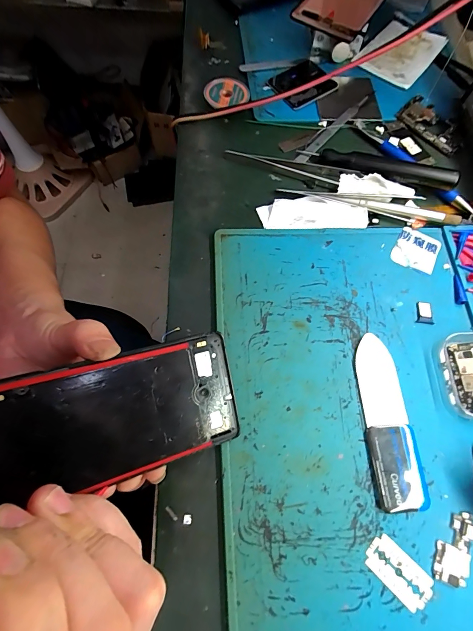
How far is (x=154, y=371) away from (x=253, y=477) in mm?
97

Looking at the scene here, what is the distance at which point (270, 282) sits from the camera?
0.27m

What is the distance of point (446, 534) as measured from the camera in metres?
0.20

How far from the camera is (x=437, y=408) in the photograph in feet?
0.77

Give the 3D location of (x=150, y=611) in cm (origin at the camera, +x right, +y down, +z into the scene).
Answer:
(-2.8, 9.7, 10.2)

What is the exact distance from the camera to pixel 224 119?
336 millimetres

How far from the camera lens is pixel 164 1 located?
0.80 metres

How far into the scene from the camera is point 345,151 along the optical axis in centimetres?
31.8

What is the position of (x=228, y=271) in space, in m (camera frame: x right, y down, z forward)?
(-0.006, -0.036, 0.270)

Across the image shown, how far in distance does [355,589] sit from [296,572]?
37mm

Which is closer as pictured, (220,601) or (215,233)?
(220,601)

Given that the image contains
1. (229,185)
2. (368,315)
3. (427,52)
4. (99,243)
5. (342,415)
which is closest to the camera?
(342,415)

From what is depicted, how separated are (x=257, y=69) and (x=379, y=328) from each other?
311mm

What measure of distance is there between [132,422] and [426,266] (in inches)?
10.57

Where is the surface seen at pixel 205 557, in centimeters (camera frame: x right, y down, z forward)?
(-1.9, 15.0, 19.4)

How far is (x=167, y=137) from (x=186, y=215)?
1.02m

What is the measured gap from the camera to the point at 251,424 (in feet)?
0.73

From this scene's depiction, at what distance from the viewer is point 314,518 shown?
0.20 metres

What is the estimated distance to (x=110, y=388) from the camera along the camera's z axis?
18.4 cm

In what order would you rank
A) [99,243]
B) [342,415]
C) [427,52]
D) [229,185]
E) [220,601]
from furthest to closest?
[99,243] → [427,52] → [229,185] → [342,415] → [220,601]

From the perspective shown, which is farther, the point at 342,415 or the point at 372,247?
the point at 372,247

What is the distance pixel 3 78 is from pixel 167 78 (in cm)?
53.7

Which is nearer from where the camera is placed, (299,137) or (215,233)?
(215,233)
